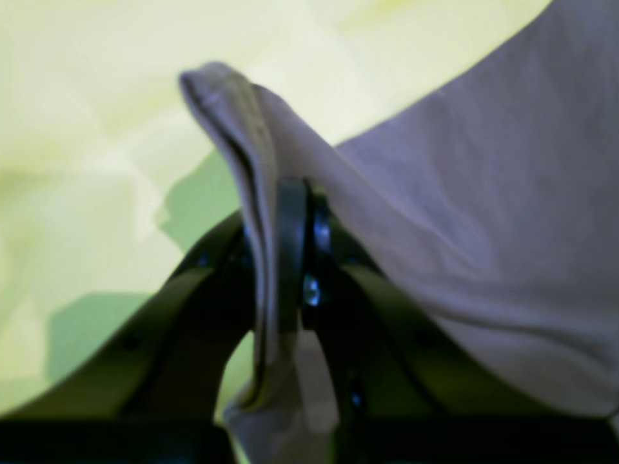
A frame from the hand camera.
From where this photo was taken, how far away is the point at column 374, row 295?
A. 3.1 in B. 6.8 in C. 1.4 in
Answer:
A
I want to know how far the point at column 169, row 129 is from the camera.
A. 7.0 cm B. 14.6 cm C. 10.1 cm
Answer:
B
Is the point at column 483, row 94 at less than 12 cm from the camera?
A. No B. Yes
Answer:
A
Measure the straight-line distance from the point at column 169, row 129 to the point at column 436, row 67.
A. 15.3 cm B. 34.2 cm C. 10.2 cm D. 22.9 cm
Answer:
A
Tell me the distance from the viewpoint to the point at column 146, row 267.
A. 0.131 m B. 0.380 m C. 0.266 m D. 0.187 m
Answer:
A
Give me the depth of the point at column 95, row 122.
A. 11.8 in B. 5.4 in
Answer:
B
